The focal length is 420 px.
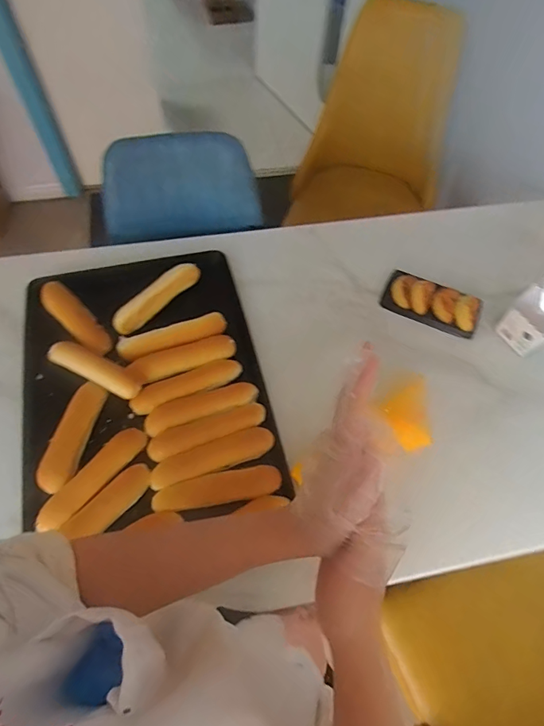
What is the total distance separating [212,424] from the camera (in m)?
0.702

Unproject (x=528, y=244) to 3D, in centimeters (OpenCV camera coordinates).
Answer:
(53.5, -24.6, 86.9)

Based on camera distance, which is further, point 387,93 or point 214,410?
point 387,93

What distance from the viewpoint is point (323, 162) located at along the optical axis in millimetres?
1356

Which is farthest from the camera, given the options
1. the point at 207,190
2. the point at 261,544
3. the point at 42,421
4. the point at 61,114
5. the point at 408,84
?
the point at 61,114

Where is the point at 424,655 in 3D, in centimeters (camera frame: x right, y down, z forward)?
(30.3, 57.8, 82.6)

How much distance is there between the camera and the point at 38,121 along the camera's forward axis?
145.3 centimetres

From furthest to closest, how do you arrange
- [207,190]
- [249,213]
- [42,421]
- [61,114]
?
[61,114]
[249,213]
[207,190]
[42,421]

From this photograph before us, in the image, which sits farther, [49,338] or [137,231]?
[137,231]

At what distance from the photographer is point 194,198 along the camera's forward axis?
2.805 ft

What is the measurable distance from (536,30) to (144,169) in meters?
1.578

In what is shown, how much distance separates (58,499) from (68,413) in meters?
0.133

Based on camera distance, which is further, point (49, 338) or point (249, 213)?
point (249, 213)

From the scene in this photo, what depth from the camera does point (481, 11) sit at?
1.496 metres

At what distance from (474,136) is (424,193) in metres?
0.400

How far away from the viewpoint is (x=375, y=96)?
126.3 cm

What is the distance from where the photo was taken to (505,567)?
2.882 ft

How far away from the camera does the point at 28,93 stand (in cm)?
135.9

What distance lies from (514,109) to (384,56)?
0.726 m

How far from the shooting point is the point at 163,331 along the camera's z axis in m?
0.751

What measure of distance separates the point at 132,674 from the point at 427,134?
5.075 ft

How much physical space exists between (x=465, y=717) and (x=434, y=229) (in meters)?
0.951

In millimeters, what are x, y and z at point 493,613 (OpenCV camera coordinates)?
(450, 507, 846)
